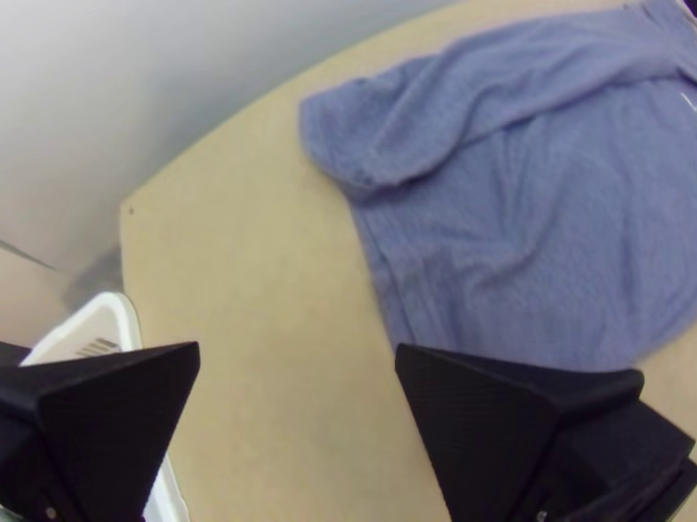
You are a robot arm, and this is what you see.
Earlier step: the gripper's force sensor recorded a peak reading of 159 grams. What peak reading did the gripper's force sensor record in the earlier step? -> 159 grams
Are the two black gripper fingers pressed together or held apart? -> The two black gripper fingers are held apart.
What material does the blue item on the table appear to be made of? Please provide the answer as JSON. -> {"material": "fabric"}
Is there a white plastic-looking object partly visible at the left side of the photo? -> Yes, a white plastic-looking object is partly visible at the left side.
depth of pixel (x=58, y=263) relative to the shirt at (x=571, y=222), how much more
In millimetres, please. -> 326 mm
